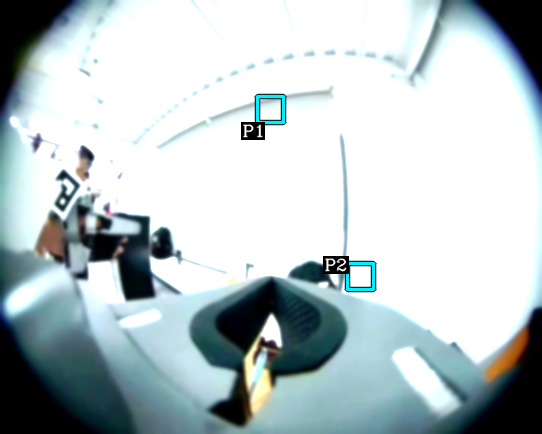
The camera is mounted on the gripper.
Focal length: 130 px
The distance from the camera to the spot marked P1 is 1.26 m.
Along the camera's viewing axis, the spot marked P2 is 0.73 m out.
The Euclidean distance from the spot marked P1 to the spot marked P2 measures 1.87 m.
